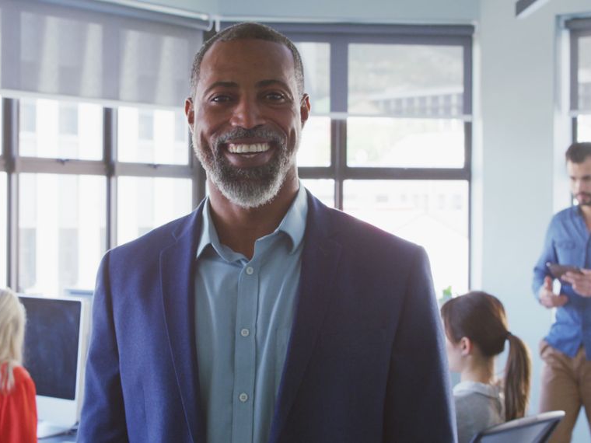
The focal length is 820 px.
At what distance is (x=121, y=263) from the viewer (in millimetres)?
1410

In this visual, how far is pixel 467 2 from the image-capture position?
5462mm

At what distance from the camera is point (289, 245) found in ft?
4.45

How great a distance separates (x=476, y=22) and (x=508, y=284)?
173cm

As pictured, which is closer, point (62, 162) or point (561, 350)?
point (561, 350)

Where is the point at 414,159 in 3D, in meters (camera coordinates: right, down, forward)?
(0.80, -0.42, 5.60)

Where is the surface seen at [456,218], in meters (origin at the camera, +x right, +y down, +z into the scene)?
(1.10, -0.02, 5.66)

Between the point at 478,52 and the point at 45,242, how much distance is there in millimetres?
3035

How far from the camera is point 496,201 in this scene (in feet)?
17.5

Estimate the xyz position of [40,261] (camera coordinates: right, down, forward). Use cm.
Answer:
(-146, 23, 464)

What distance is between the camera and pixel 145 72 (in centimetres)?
499

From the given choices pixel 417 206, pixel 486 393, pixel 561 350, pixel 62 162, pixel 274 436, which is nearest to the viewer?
pixel 274 436

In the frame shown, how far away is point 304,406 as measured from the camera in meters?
1.22

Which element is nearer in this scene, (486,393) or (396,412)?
(396,412)

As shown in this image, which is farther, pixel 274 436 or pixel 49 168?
pixel 49 168

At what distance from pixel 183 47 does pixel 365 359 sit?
422 cm

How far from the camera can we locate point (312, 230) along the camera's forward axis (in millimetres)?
1344

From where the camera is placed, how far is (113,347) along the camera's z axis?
138cm

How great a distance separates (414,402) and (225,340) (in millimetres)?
309

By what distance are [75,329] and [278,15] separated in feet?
9.61

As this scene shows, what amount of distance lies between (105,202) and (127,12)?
1.16m

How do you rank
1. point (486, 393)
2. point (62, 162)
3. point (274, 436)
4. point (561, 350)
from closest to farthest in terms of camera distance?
point (274, 436)
point (486, 393)
point (561, 350)
point (62, 162)

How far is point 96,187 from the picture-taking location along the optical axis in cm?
493
